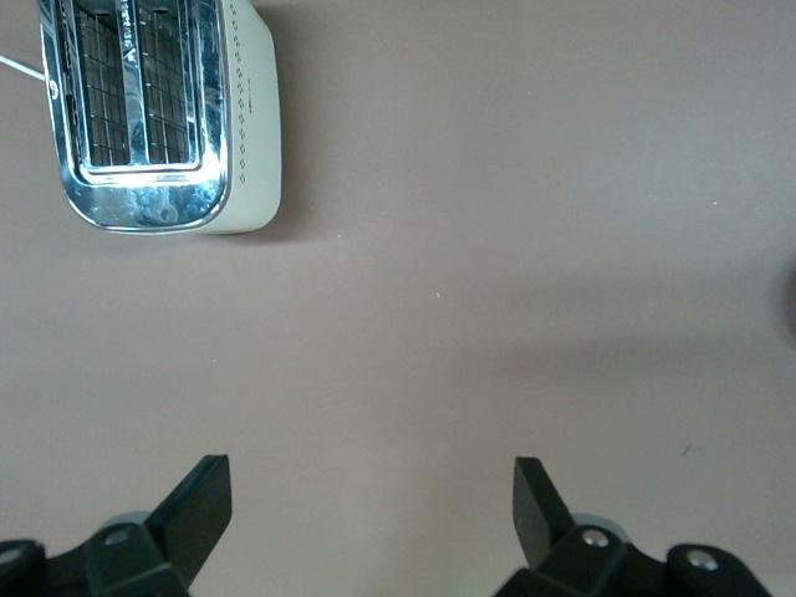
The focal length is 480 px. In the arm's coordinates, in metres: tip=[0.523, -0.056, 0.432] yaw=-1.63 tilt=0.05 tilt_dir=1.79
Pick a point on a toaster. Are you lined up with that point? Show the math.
Toaster: at (156, 112)
Going straight down, the gripper lands at: (410, 318)
Error right in the image ≈ -0.216 m
Error up in the image ≈ 0.207 m
Image right, in the arm's axes = (cos(yaw), sin(yaw)) = (cos(-1.63), sin(-1.63)) = (-0.059, -0.998)
Image up, in the arm's axes = (-sin(yaw), cos(yaw)) = (0.998, -0.059)
Move = error right * image right + error up * image up = -0.216 * (-0.059, -0.998) + 0.207 * (0.998, -0.059) = (0.219, 0.203) m
New position = tip + move = (0.523, -0.056) + (0.219, 0.203) = (0.742, 0.147) m
Length of the move = sqrt(0.219^2 + 0.203^2) = 0.299 m
Lined up (within 0.02 m)? 0.299 >= 0.02, so no
